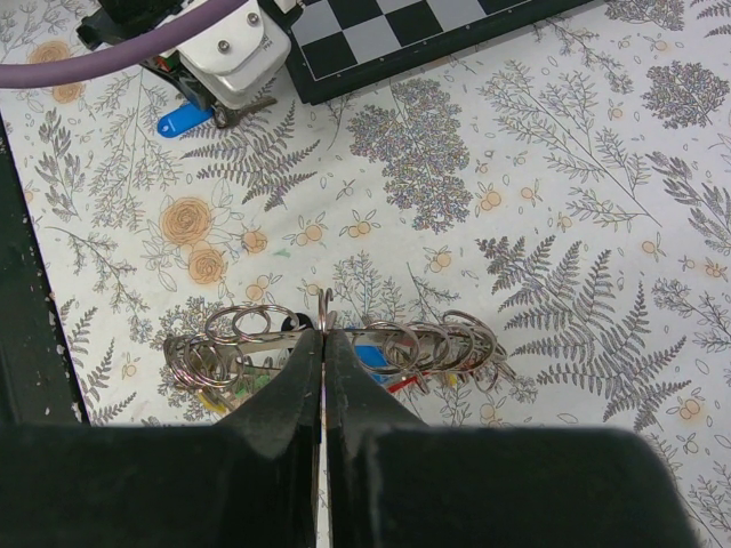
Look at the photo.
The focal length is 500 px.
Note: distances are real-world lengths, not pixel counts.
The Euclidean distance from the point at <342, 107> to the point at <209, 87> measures 6.4 in.
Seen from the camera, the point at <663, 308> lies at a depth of 13.4 in.
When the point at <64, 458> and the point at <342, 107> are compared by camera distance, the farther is the point at <342, 107>.
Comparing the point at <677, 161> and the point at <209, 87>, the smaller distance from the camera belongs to the point at <209, 87>.
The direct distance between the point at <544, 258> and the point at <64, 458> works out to 13.8 in.
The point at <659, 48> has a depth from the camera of 15.8 in.
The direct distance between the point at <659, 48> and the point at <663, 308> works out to 8.3 in.
